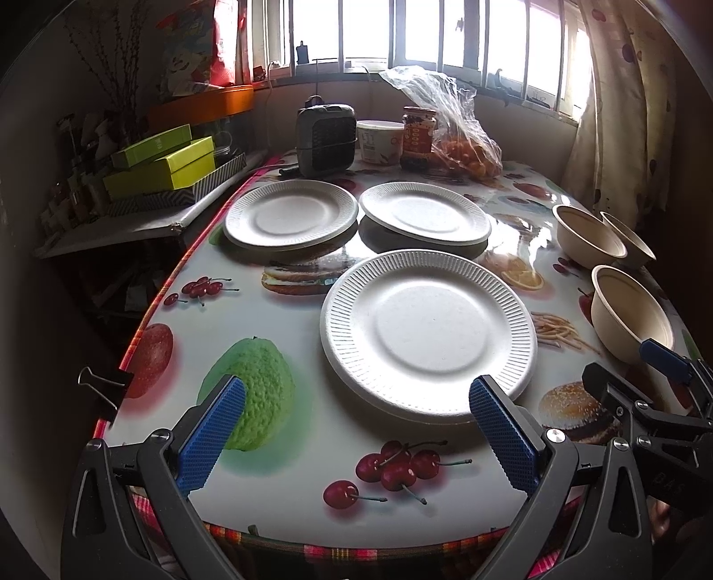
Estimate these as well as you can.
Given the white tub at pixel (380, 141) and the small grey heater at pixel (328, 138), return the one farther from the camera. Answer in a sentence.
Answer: The white tub is further away.
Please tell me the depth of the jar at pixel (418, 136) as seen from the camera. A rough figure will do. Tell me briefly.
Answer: Maybe 45 centimetres.
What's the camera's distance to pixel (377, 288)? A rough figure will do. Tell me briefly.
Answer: Roughly 24 centimetres.
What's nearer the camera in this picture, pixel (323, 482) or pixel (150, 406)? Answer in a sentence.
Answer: Pixel (323, 482) sits closer.
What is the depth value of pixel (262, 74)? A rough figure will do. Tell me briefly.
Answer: Approximately 58 centimetres.
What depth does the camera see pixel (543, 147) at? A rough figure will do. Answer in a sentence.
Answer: That's 64 centimetres.
